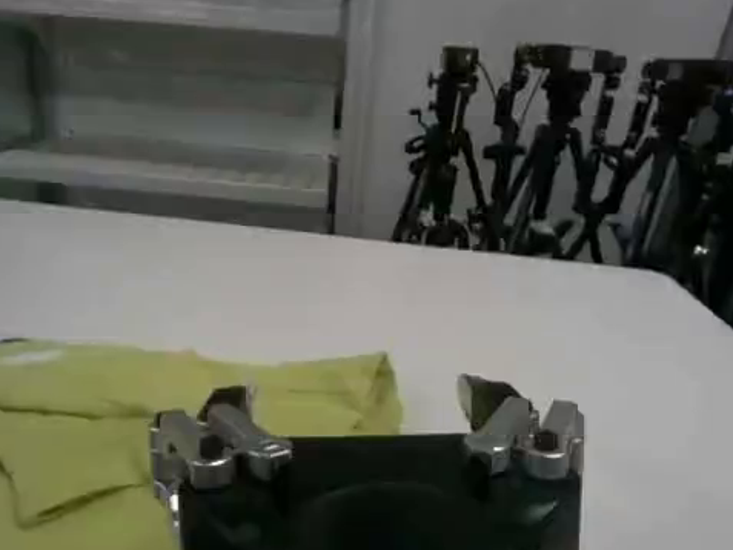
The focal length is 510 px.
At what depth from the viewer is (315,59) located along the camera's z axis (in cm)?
139.2

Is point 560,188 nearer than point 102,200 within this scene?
Yes

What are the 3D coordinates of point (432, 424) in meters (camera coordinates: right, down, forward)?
(0.047, 0.107, 0.363)

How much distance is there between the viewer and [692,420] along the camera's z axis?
39.7 cm

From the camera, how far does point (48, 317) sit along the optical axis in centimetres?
44.5

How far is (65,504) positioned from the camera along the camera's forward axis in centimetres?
26.6

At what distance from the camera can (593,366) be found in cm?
45.9

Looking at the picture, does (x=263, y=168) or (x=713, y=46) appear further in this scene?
(x=713, y=46)

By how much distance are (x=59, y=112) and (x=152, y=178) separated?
0.587 metres

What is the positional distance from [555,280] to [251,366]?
40.6cm

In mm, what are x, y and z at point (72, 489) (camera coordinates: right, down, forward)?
(-164, 119, 274)

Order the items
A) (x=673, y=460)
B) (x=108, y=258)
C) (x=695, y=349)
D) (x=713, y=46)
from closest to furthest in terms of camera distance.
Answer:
(x=673, y=460) < (x=695, y=349) < (x=108, y=258) < (x=713, y=46)

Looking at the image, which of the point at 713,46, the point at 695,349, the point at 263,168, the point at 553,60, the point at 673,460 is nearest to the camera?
the point at 673,460

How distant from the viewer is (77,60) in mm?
1439

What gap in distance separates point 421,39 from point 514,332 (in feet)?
4.226

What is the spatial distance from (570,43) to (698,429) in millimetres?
1457

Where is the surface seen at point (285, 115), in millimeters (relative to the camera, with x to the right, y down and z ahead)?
(-233, -452, 1453)

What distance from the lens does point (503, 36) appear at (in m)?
1.542

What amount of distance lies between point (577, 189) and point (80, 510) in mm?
1380

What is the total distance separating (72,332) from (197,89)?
3.913ft

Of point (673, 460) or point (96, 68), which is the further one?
point (96, 68)

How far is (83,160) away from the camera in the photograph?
126.6cm

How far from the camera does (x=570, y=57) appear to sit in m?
1.172
